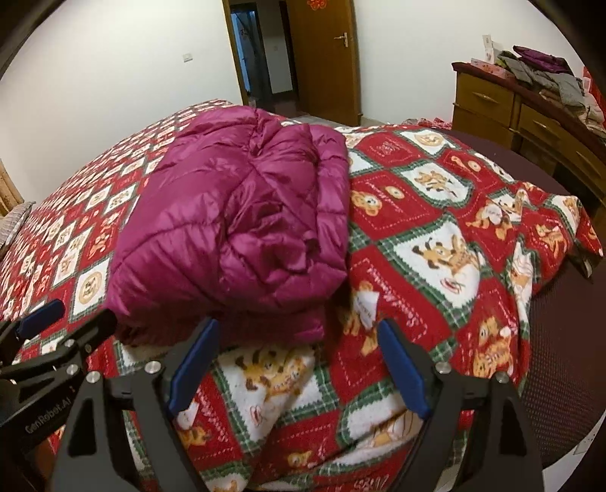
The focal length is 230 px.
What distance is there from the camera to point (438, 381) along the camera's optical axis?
0.063m

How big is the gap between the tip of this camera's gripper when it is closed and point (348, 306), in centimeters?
5.8

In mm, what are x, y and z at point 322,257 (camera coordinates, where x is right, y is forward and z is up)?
(18, 151, 1)

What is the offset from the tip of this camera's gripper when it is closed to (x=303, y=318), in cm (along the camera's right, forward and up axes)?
(0.4, 1.7, -0.1)

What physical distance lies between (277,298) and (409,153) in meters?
0.281

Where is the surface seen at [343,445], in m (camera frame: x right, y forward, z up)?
(0.031, 0.112, -0.119)

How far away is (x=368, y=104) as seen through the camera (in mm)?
1712

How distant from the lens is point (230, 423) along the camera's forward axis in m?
0.134

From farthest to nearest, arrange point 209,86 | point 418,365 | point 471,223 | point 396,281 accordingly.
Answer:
point 209,86, point 471,223, point 396,281, point 418,365

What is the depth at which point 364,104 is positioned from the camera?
68.85 inches

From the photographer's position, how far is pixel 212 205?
13.3 cm

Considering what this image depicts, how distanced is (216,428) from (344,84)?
239.6 cm

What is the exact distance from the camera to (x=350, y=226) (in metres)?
0.190

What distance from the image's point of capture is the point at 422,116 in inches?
51.57

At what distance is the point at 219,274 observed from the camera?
0.120 metres

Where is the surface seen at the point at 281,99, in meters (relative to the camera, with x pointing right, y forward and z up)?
(-0.239, 3.325, 2.759)

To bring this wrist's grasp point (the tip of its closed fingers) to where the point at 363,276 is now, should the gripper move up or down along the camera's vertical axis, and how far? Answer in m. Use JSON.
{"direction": "up", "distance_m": 0.024}

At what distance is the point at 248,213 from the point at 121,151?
40.28 inches

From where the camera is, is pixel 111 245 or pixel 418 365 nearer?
pixel 418 365

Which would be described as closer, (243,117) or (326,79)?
(243,117)

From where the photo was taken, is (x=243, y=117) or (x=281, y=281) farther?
(x=243, y=117)

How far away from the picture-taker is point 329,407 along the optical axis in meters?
0.143

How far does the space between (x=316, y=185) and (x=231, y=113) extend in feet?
0.564

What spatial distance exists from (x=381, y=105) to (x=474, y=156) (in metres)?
1.839

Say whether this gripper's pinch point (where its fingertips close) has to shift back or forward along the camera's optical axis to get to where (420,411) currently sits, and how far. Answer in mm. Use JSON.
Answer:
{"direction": "back", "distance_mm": 72}

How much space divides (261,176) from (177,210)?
68mm

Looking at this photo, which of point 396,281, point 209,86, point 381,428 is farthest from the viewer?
point 209,86
